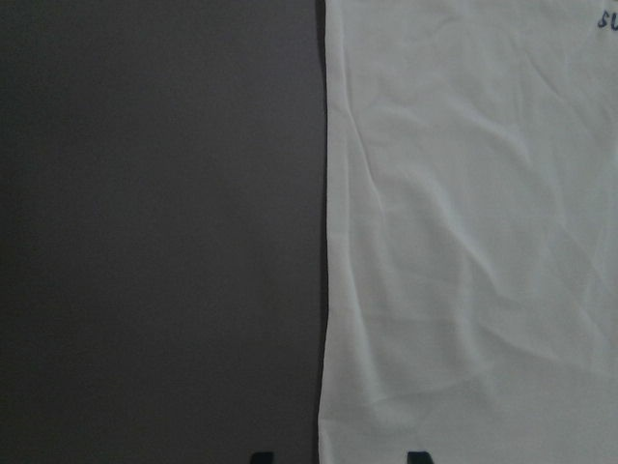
Q: I need to know which of the point at <480, 169> and the point at <66, 298> is farther from the camera.
A: point at <480, 169>
Q: Need depth of the point at <260, 154> from the camera. Measure in centimeters. Leave out the unit.
A: 20.1
Q: Estimate how far the point at <297, 80> lies from the point at <269, 194> in the physical scene. Measure in centimeters. Leave out the unit.
A: 5.5
Q: Check: the point at <269, 194> nearer than 8.9 cm to camera? Return a boolean.
A: False
Q: Determine whether the point at <297, 80> is positioned at a distance of less than 40 cm from the camera. Return a boolean.
A: True
Q: Quick check: how far is the point at <463, 370> from the point at <260, 154>? Measure in centimeters. Leave out the unit.
A: 13.5
